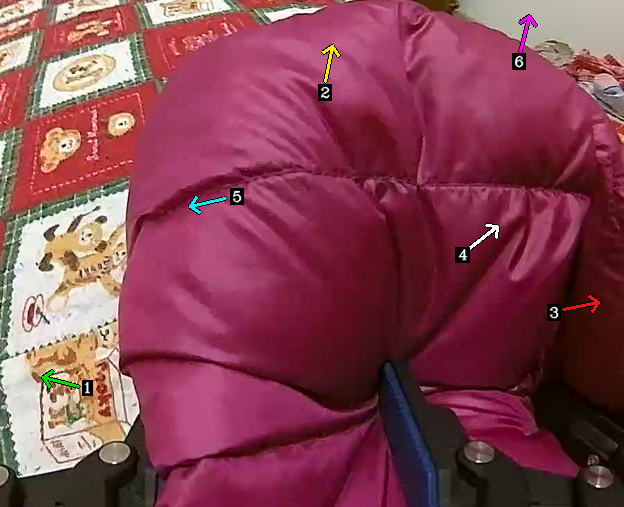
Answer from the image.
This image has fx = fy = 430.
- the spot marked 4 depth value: 105 mm
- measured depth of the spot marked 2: 100 mm
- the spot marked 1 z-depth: 131 mm
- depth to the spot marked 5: 89 mm
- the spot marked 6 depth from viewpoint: 1547 mm
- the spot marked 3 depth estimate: 107 mm
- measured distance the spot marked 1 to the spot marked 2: 149 mm
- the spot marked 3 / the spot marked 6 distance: 2033 mm
